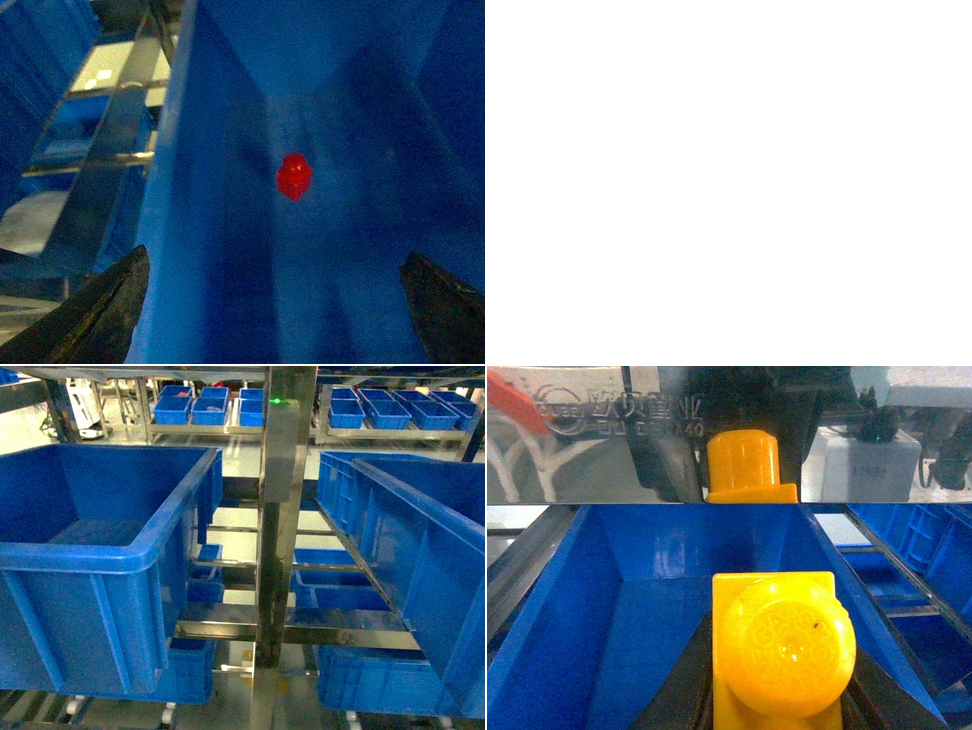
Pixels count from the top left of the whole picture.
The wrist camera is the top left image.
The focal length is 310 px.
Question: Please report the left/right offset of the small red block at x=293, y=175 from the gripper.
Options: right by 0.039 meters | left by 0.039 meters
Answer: right by 0.039 meters

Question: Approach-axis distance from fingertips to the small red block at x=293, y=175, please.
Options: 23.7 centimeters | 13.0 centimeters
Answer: 23.7 centimeters

